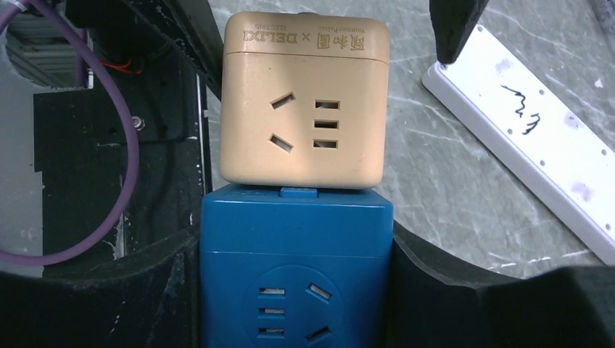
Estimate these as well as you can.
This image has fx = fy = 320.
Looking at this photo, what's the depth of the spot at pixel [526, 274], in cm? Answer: 30 cm
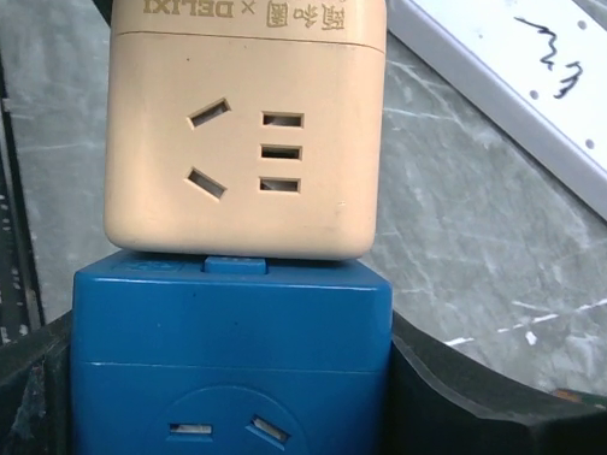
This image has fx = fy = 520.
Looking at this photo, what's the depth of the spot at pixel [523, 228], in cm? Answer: 32 cm
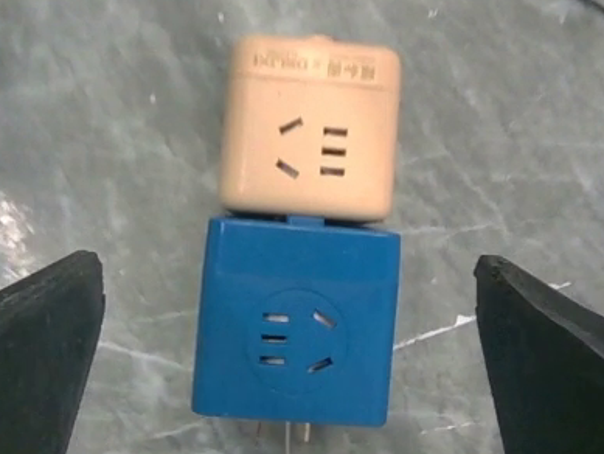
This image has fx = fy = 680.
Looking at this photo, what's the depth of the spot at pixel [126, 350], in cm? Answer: 26 cm
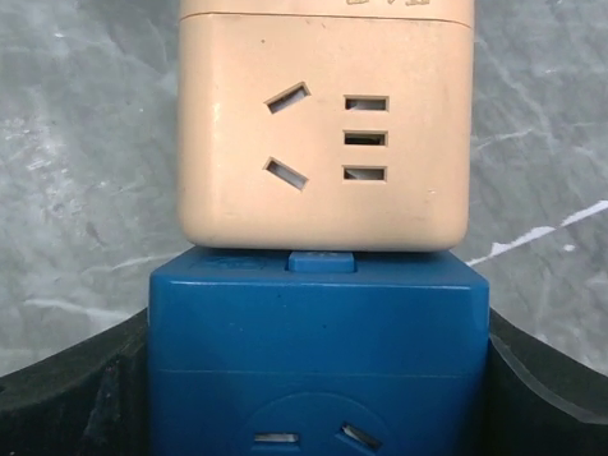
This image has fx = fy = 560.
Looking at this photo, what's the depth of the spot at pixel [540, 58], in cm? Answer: 18 cm
